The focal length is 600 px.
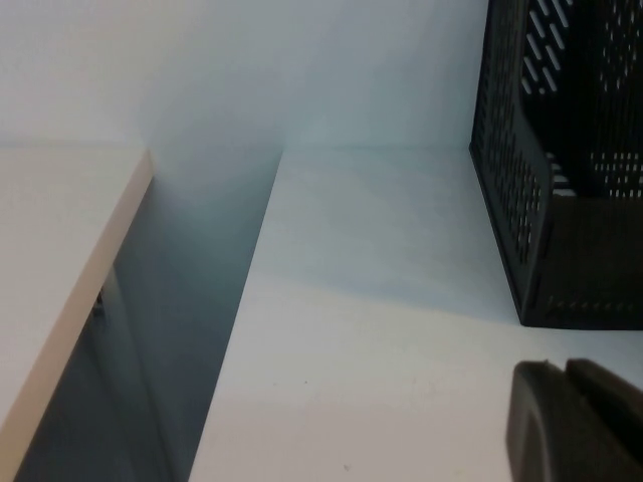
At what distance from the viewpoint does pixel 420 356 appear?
38.4 centimetres

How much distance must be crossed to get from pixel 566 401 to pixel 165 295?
27.68 inches

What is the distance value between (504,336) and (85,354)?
0.493 metres

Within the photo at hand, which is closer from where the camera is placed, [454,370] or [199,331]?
[454,370]

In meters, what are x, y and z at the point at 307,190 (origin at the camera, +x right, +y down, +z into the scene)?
(-0.009, -0.056, 0.570)

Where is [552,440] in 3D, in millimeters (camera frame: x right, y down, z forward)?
(32, 26, 83)

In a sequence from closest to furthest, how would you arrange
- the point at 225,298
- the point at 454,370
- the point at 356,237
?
the point at 454,370 < the point at 356,237 < the point at 225,298

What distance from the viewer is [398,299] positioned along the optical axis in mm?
433

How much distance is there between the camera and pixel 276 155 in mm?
645

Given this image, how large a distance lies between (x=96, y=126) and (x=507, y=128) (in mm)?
413

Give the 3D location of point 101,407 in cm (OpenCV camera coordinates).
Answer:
(-26.5, 19.4, 75.0)

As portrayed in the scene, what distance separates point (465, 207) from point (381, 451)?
0.921 ft

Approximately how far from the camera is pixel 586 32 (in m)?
0.535

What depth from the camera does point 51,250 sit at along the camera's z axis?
496mm

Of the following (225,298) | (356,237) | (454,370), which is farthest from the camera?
(225,298)

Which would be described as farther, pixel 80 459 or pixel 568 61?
pixel 80 459

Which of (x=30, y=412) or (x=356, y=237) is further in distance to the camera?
(x=356, y=237)

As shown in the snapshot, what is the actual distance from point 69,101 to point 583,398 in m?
0.630

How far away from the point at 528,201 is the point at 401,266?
0.352 ft

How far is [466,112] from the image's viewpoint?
61.1 cm

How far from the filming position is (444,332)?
403mm

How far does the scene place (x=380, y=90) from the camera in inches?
23.69

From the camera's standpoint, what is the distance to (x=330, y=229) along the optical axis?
514 millimetres
